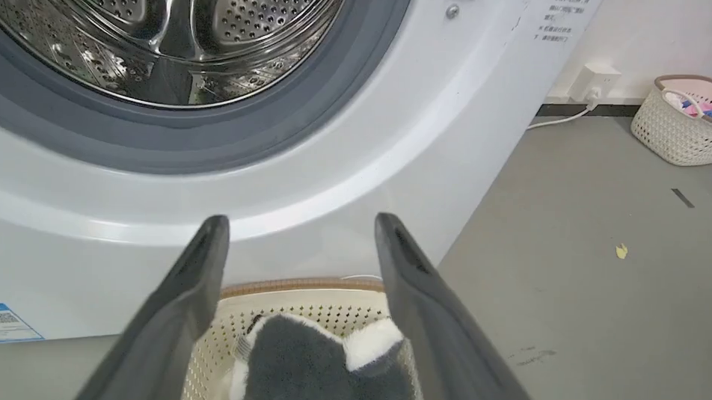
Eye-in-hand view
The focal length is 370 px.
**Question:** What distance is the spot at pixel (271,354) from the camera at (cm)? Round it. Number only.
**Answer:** 39

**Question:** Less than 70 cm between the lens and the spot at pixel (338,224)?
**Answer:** yes

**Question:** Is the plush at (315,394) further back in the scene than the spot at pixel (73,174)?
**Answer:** yes

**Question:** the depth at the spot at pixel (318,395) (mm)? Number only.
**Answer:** 379

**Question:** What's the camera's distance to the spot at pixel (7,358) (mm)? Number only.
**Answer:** 423

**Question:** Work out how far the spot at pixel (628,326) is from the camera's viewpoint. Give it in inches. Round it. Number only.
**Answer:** 27

